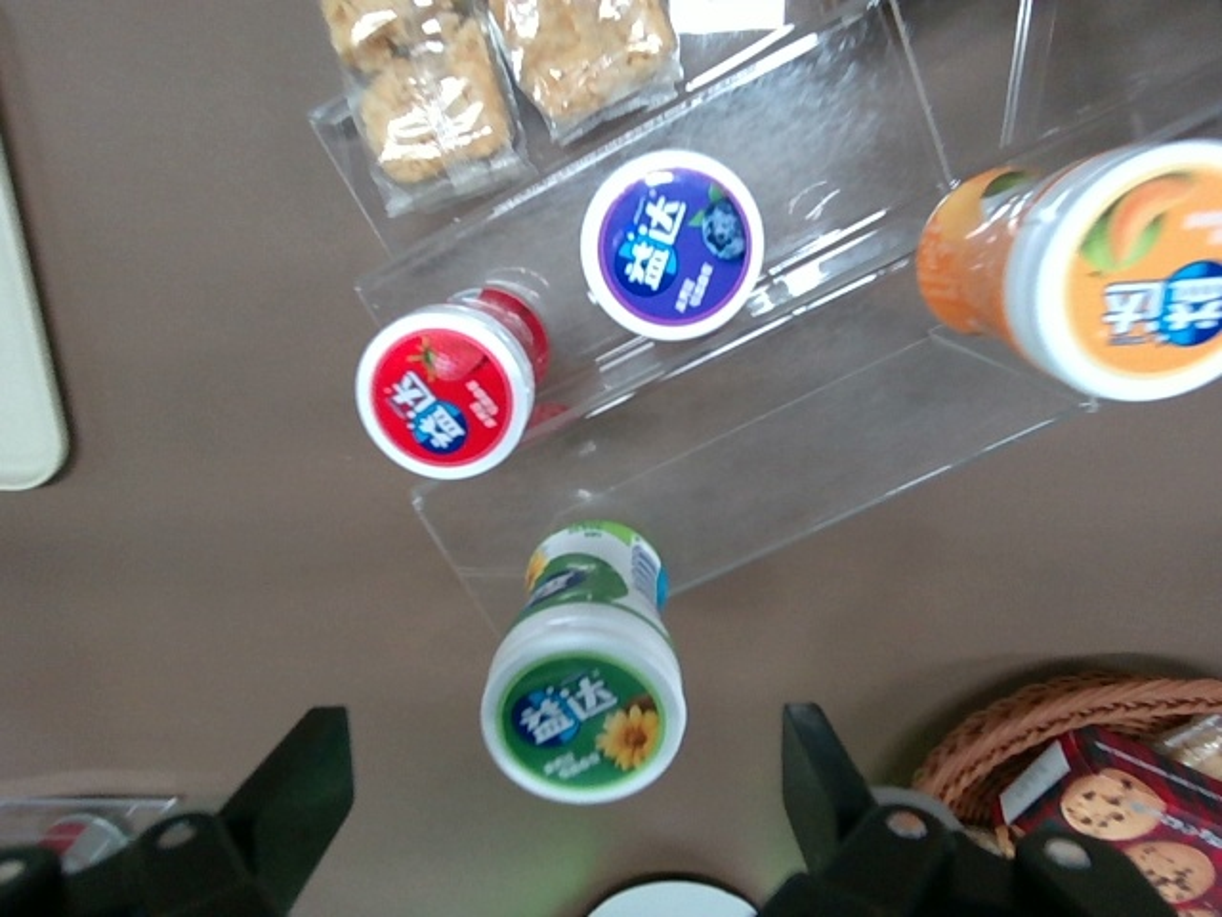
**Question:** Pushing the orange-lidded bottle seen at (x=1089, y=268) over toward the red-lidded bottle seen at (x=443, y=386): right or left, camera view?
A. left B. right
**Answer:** A

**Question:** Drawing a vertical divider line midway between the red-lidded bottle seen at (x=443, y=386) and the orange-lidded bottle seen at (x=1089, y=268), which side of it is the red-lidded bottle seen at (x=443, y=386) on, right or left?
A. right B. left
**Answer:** B

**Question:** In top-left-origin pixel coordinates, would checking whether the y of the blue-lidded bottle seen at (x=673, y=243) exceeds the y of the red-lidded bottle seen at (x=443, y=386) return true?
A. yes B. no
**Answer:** B

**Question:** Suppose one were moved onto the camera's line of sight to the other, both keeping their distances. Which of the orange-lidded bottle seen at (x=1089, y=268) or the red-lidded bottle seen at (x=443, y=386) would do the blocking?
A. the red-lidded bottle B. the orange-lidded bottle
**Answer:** B

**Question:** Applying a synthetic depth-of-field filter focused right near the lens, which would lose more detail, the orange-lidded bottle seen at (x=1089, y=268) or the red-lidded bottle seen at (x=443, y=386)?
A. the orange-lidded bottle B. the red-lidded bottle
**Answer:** B

